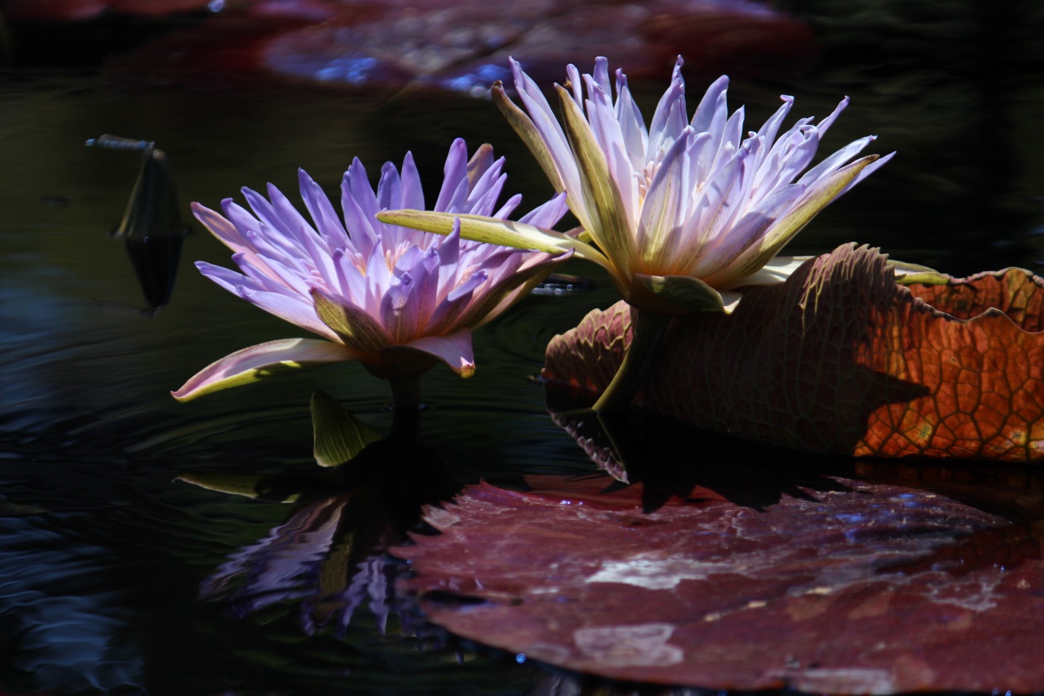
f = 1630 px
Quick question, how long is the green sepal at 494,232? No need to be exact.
7cm

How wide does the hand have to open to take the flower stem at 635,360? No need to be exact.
1cm

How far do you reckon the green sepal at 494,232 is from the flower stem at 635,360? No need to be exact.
7cm

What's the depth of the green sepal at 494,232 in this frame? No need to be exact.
52cm

